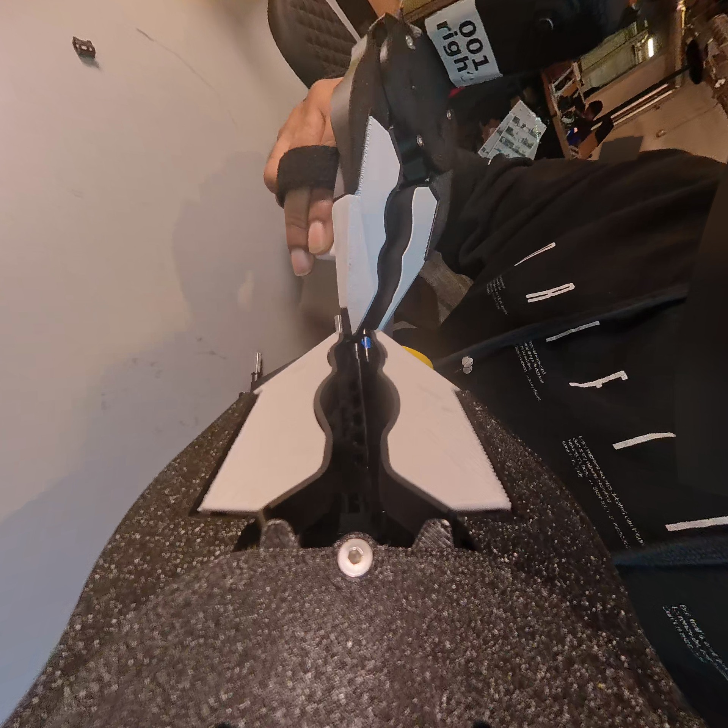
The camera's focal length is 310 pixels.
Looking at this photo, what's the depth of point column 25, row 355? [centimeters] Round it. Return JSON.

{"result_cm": 14}

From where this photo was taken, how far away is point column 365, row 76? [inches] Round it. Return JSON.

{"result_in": 5}

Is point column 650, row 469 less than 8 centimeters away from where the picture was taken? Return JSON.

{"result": false}

